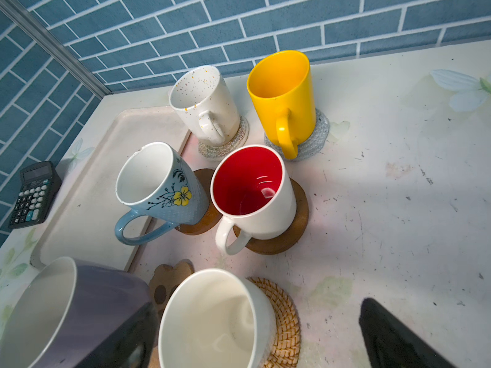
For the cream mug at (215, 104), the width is 8 centimeters.
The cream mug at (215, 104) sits 31 centimeters from the camera.
